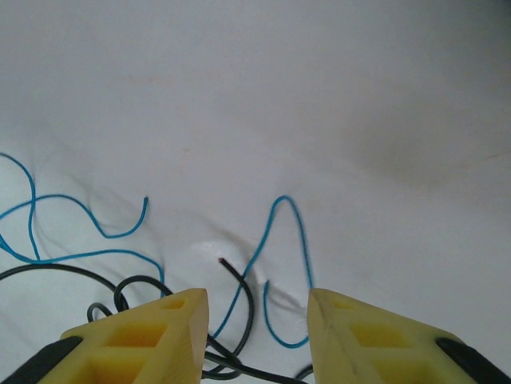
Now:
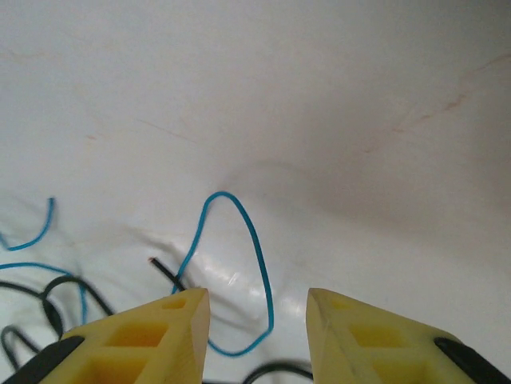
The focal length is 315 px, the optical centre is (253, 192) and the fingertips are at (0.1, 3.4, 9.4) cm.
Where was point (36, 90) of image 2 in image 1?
[146, 107]
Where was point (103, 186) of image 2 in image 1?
[191, 190]
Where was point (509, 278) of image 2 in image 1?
out of view
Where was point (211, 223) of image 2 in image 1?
[276, 224]
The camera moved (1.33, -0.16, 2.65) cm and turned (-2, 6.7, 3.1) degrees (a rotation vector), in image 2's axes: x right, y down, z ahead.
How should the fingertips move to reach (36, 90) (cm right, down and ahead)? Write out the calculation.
Same point in image 1: (146, 107)
Lens distortion: small
With the camera's turn undone = (146, 107) rotated by (2, -6.7, -3.1) degrees = (97, 98)
Shift in x = 97 - 36 = 61 px
Pixels from centre = 97 - 253 = -156 px
Depth = (focal length * move right - pixels from centre * move ahead) / shift = (315 * 1.33 - (-156) * 2.65) / 61 = (418.95 - (-413.4)) / 61 = 832.35 / 61 = 13.6 cm
Right of the camera = (x - centre x) * depth / focal length = (36 - 253) * 13.6 / 315 = -9.4 cm
Down from the camera = (y - centre y) * depth / focal length = (90 - 192) * 13.6 / 315 = -4.4 cm
Offset = (right, down, depth) - fingertips = (-9.4, -4.4, 13.6) - (0.1, 3.4, 9.4) = (-9.5, -7.8, 4.2) cm
Between the fingers? no
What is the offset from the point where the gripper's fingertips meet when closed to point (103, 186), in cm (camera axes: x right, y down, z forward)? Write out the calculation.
Same point in image 1: (191, 190)
Lens distortion: small
With the camera's turn undone = (191, 190) rotated by (2, -6.7, -3.1) degrees = (151, 183)
Shift in x = 151 - 103 = 48 px
Pixels from centre = 151 - 253 = -102 px
Depth = (focal length * move right - pixels from centre * move ahead) / shift = (315 * 1.33 - (-102) * 2.65) / 48 = (418.95 - (-270.3)) / 48 = 689.25 / 48 = 14.4 cm
Right of the camera = (x - centre x) * depth / focal length = (103 - 253) * 14.4 / 315 = -6.9 cm
Down from the camera = (y - centre y) * depth / focal length = (186 - 192) * 14.4 / 315 = -0.3 cm
Offset = (right, down, depth) - fingertips = (-6.9, -0.3, 14.4) - (0.1, 3.4, 9.4) = (-7.0, -3.7, 5.0) cm
Between the fingers? no
